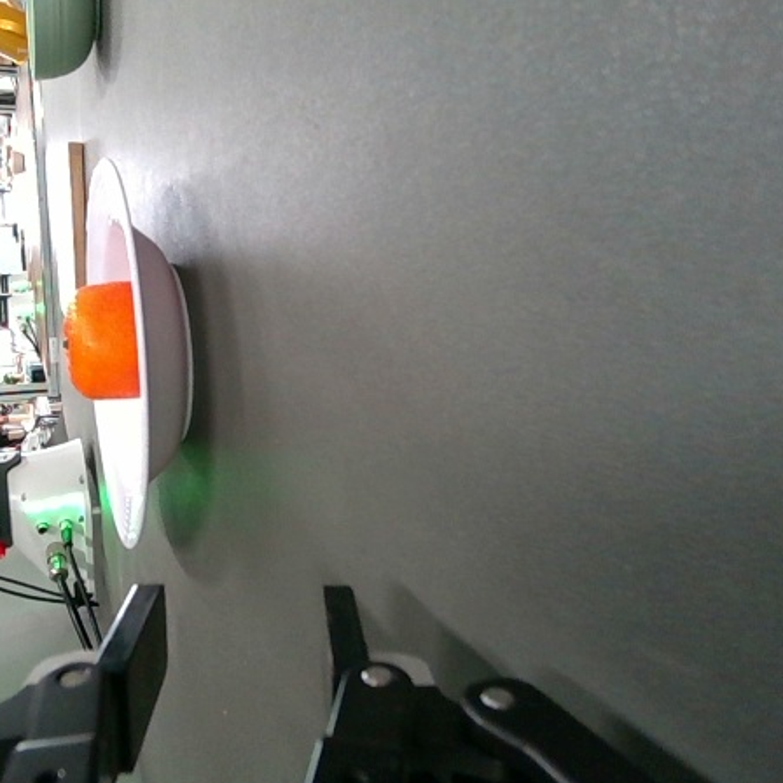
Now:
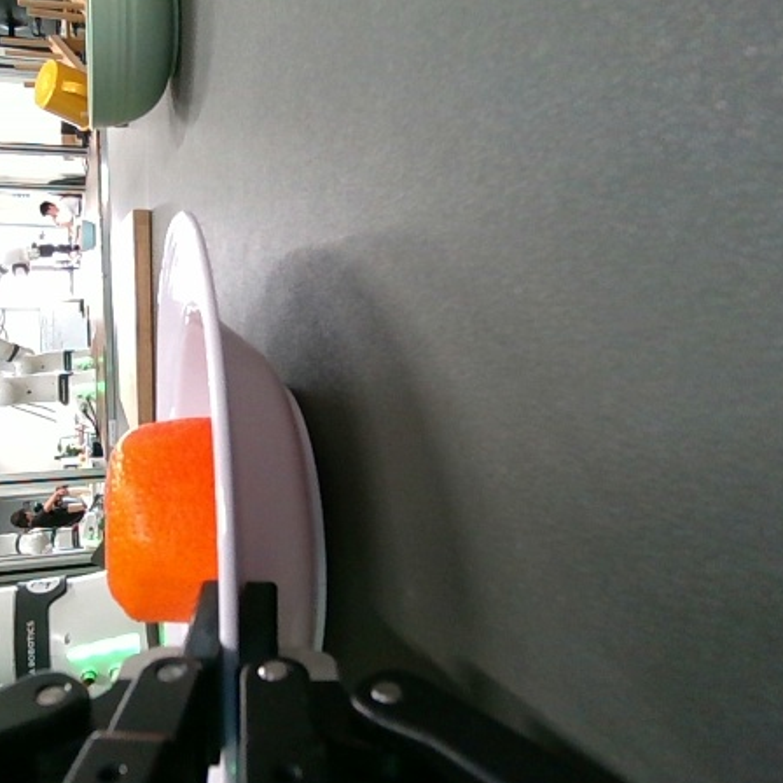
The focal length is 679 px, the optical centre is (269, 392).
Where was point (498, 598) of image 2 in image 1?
[231, 323]
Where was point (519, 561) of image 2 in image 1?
[235, 304]
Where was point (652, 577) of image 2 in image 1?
[257, 291]
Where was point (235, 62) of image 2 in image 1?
[137, 49]
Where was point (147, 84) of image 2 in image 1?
[77, 44]
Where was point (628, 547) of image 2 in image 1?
[253, 283]
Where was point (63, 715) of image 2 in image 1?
on the gripper
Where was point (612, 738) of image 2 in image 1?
[253, 354]
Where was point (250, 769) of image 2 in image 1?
on the gripper
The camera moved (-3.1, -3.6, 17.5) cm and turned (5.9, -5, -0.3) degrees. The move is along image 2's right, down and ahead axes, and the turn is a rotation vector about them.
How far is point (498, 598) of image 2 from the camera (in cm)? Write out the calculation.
In image 1: (231, 323)
Lens distortion: small
Corrected for the turn = (231, 323) rotated by (-5.9, 5, 0.3) degrees = (291, 393)
Parallax in x = 291 - 498 = -207 px
Pixels from centre = 291 - 269 = 22 px
Depth = (focal length * move right - pixels from centre * move ahead) / parallax = (679 * (-3.1) - 22 * 17.5) / (-207) = (-2104.9 - 385) / (-207) = -2489.9 / (-207) = 12.0 cm
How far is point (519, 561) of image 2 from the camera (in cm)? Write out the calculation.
In image 1: (235, 304)
Lens distortion: small
Corrected for the turn = (235, 304) rotated by (-5.9, 5, 0.3) degrees = (295, 374)
Parallax in x = 295 - 519 = -224 px
Pixels from centre = 295 - 269 = 26 px
Depth = (focal length * move right - pixels from centre * move ahead) / parallax = (679 * (-3.1) - 26 * 17.5) / (-224) = (-2104.9 - 455) / (-224) = -2559.9 / (-224) = 11.4 cm
